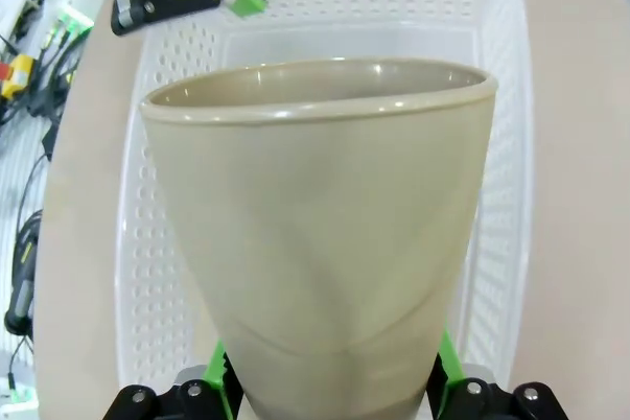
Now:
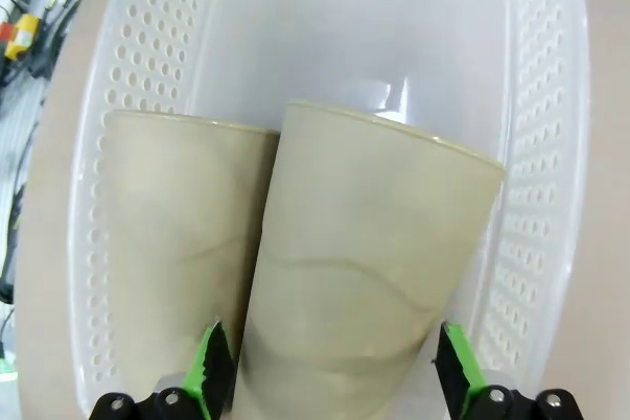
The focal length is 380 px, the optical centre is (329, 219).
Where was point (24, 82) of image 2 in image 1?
[21, 120]
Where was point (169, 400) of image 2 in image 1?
on the gripper
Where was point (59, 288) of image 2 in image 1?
[84, 313]
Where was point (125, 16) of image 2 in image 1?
[157, 65]
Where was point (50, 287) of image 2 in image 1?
[75, 312]
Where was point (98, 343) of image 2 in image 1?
[143, 350]
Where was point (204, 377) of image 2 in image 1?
on the gripper
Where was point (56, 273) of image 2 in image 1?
[81, 298]
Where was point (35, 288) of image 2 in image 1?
[58, 315]
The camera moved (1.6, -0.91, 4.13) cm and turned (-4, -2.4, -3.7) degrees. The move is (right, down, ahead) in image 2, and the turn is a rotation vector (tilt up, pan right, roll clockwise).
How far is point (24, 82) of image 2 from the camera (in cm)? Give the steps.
Match in image 1: (21, 120)
Lens distortion: too large to triangulate
Depth by eye ≈ 54.8 cm
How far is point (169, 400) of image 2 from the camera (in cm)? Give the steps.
Match in image 1: it moves with the camera, so can't triangulate
Depth by eye ≈ 9.2 cm
